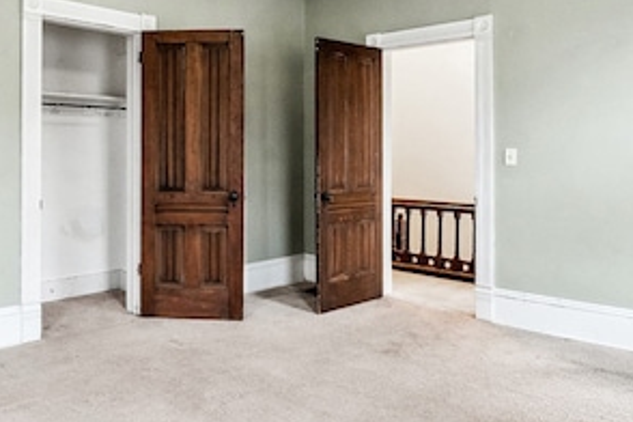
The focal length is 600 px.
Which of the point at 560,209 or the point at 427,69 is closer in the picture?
the point at 560,209

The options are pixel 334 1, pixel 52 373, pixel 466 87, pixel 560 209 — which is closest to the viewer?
pixel 52 373

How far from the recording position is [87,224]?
537 cm

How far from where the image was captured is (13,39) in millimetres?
3690

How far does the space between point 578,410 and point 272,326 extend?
2050 millimetres

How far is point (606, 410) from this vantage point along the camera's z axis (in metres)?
3.27

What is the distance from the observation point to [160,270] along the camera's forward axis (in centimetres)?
463

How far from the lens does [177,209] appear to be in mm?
4611

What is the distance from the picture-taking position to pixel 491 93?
4867 millimetres

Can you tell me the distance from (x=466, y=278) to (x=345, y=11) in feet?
10.1

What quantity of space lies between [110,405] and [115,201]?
300cm

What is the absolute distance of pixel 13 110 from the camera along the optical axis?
3712 mm

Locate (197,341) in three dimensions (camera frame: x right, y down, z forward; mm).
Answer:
(-837, 890, 4049)

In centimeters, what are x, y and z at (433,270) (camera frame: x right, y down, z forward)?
(127, 67, 717)

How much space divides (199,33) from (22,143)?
1605mm

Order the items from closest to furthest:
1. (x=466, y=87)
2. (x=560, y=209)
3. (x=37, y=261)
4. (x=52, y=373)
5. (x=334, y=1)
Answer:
(x=52, y=373), (x=37, y=261), (x=560, y=209), (x=334, y=1), (x=466, y=87)

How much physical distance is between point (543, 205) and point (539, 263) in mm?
426

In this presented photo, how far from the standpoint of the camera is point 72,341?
390 centimetres

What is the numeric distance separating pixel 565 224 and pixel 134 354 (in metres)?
3.13

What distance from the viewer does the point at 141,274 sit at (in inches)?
181

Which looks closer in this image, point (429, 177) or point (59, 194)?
point (59, 194)

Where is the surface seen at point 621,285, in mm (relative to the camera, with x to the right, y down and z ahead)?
(1972, 489, 4407)

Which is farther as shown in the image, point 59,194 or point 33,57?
point 59,194
